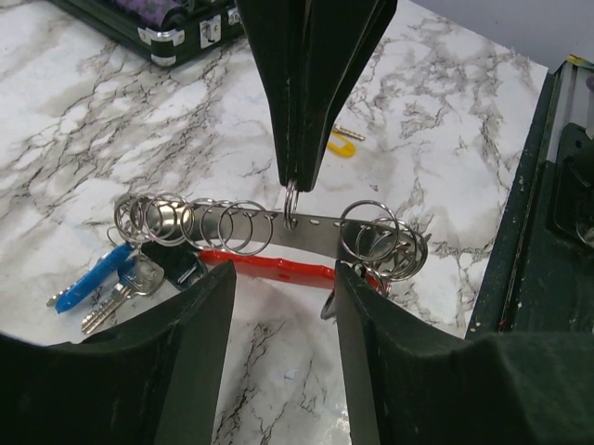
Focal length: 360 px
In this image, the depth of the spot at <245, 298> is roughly 22.7 cm.
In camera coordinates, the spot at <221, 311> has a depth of 12.1 cm.
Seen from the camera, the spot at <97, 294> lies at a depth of 20.8 cm.
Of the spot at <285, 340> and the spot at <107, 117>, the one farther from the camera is the spot at <107, 117>.
